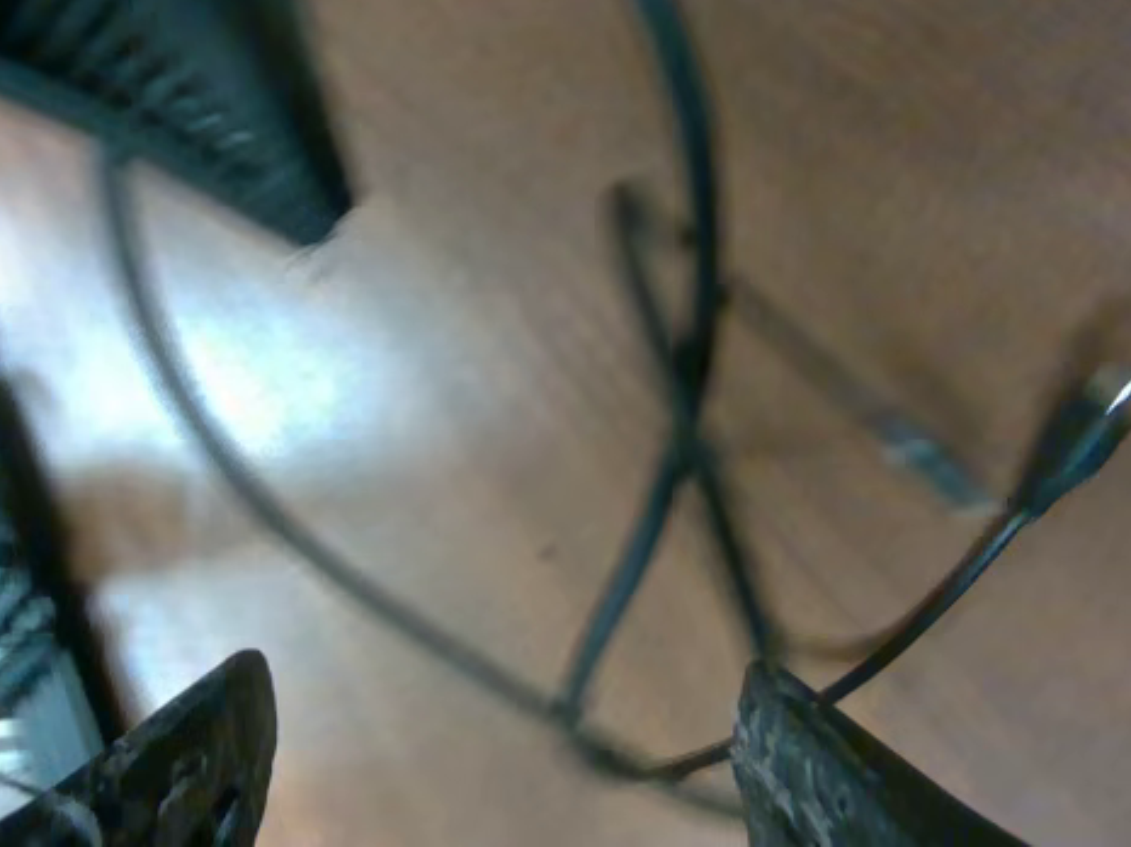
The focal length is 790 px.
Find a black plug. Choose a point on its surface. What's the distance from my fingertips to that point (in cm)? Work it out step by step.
Where the fingertips would meet: at (508, 698), depth ~ 9.5 cm
Black plug: at (1090, 421), depth ~ 24.8 cm
Forward = object depth - fingertip depth = 24.8 - 9.5 = 15.3 cm
Right of the fingertips ~ 18.5 cm
Down from the fingertips ~ -3.1 cm
Straight-line distance = sqrt(forward**2 + right**2 + down**2) = sqrt(15.3**2 + 18.5**2 + (-3.1)**2) = 24.2 cm
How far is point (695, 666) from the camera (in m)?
0.29
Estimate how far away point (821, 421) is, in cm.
28.9
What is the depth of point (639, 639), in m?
0.31
